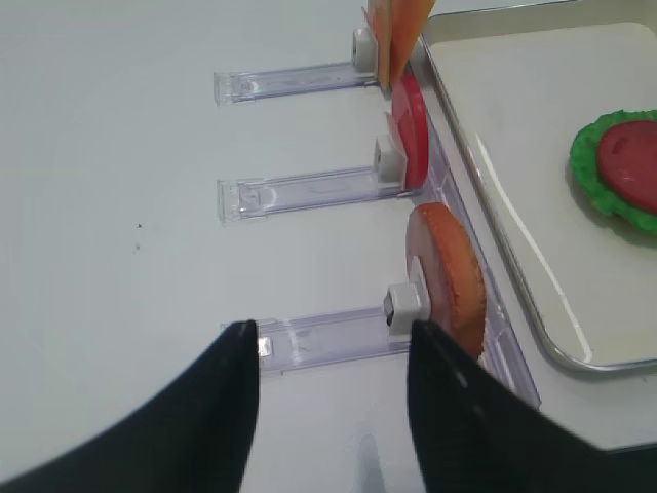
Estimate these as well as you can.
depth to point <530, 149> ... 418 mm
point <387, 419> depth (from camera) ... 301 mm
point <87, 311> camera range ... 351 mm
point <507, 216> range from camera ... 382 mm
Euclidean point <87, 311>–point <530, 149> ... 361 mm
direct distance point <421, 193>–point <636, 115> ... 185 mm
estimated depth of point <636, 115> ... 407 mm
